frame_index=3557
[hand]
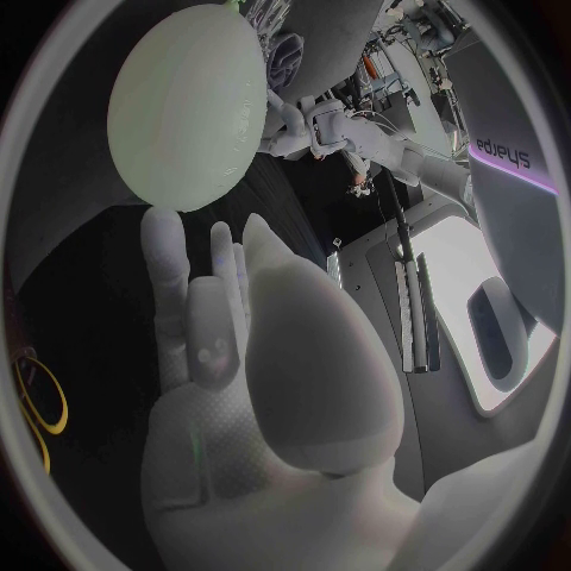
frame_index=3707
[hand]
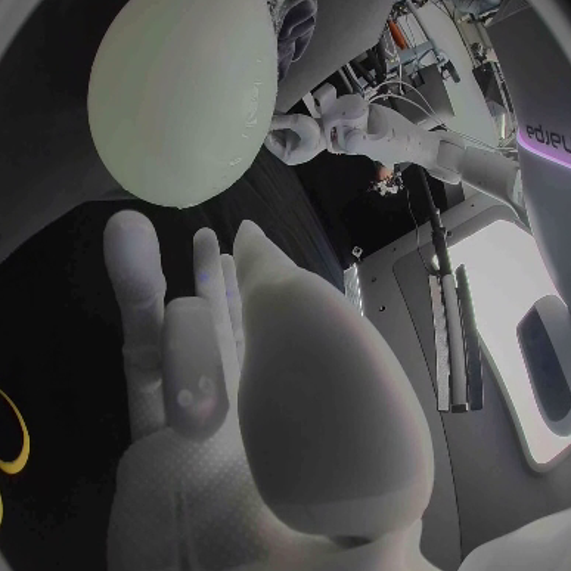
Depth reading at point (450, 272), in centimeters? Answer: About 52 centimetres
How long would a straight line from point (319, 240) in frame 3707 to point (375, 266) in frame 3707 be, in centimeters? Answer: About 84 centimetres
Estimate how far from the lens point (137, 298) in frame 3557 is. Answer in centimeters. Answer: About 42 centimetres
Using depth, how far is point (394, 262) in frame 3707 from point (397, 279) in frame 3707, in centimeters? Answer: About 32 centimetres
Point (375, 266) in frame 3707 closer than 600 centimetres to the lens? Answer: Yes
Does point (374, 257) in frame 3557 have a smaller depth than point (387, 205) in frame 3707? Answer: Yes
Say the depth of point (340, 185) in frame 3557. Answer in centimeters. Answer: About 241 centimetres
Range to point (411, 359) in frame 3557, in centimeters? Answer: About 41 centimetres
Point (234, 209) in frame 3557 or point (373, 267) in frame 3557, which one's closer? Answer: Point (234, 209) in frame 3557
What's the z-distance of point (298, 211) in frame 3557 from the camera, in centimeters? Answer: About 240 centimetres
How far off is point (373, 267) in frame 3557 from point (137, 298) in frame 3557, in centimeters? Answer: About 242 centimetres
